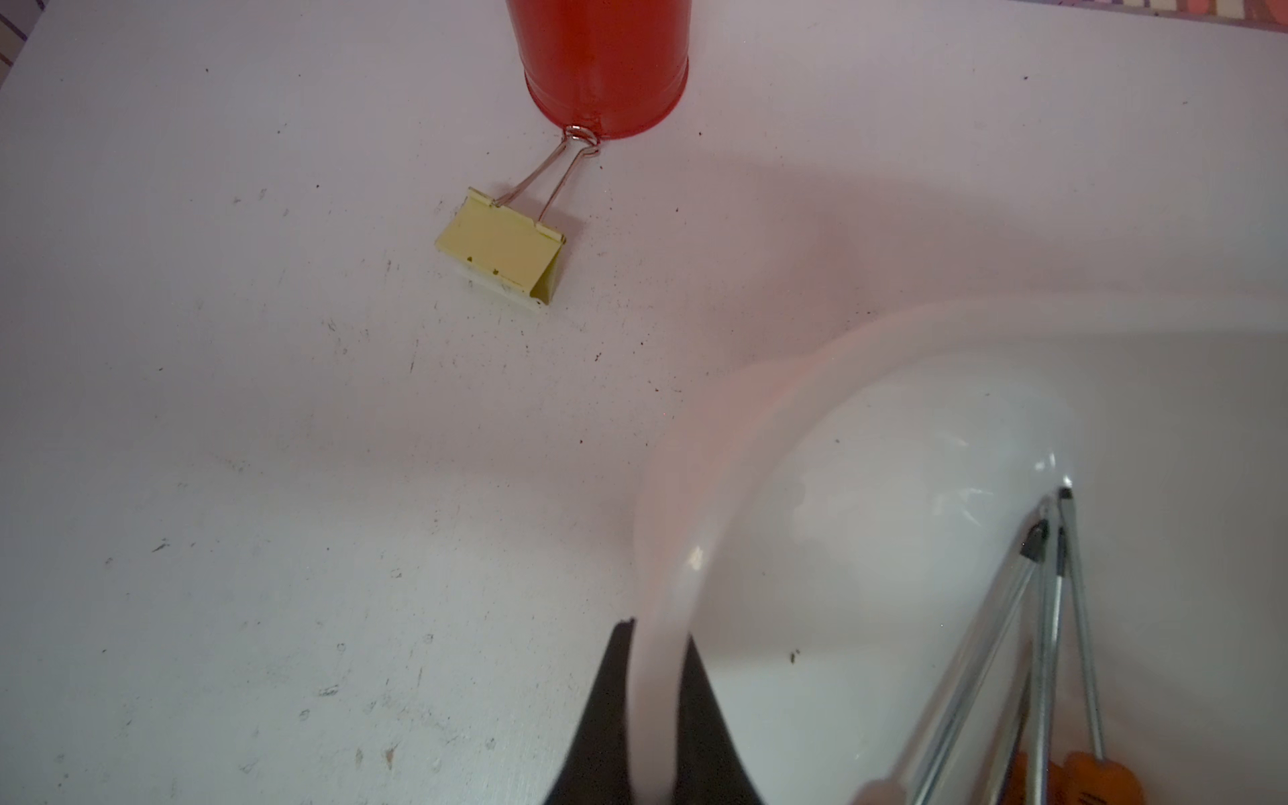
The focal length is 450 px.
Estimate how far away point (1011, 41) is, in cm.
26.0
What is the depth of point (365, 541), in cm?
19.6
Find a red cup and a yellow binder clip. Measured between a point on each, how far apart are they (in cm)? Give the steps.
Red cup: pixel (601, 51), depth ~ 20.4 cm
Yellow binder clip: pixel (507, 247), depth ~ 20.2 cm
Offset across the image ~ 9.4 cm
Depth offset = 20.4 - 20.2 = 0.2 cm
Distance = sqrt(offset across the image**2 + depth offset**2) = sqrt(9.4**2 + 0.2**2) = 9.4 cm
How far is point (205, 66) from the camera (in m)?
0.256
